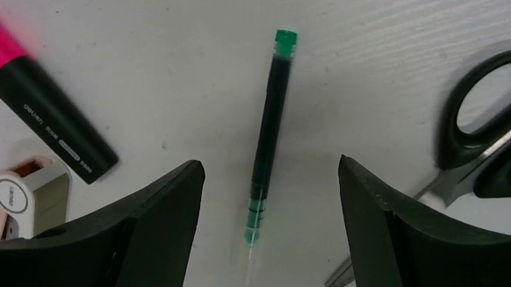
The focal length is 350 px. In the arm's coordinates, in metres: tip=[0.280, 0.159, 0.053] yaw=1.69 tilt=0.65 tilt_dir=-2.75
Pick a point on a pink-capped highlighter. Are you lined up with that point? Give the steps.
Pink-capped highlighter: at (30, 92)
Spot straight below the gripper: (283, 145)
Error right in the picture ≈ -0.130 m
Error up in the picture ≈ 0.028 m
Picture right, in the arm's axes = (cos(yaw), sin(yaw)) = (cos(1.69), sin(1.69)) = (-0.119, 0.993)
Picture up, in the arm's axes = (-sin(yaw), cos(yaw)) = (-0.993, -0.119)
Move = error right × picture right + error up × picture up = -0.130 × (-0.119, 0.993) + 0.028 × (-0.993, -0.119) = (-0.012, -0.132) m
Goal = tip + move = (0.280, 0.159) + (-0.012, -0.132) = (0.268, 0.027) m
Distance to move = √((-0.012)² + (-0.132)²) = 0.133 m
Lined up (within 0.02 m)? 0.133 ≥ 0.02, so no
